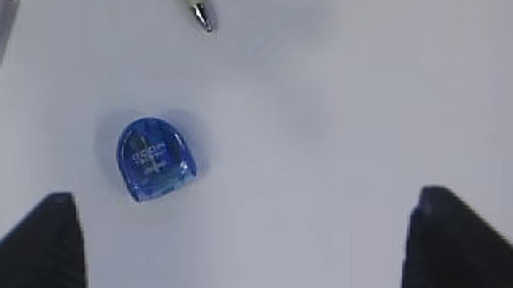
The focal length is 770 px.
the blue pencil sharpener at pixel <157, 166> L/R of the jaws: Left.
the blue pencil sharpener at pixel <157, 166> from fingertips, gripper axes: Left 3.8 cm, then down 14.7 cm, then forward 23.9 cm.
